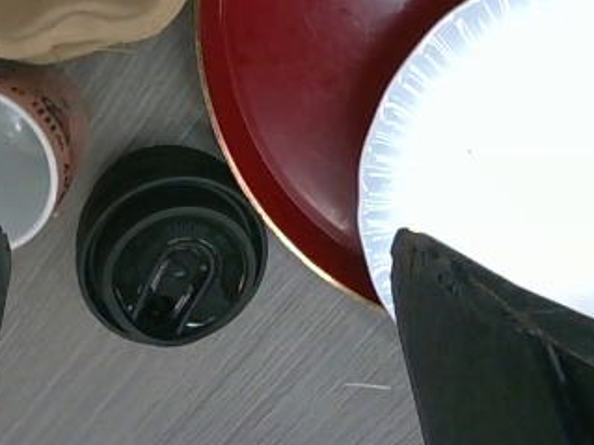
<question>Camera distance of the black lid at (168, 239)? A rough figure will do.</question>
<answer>About 32 cm.</answer>
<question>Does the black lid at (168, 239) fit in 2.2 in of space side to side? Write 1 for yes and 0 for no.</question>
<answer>0</answer>
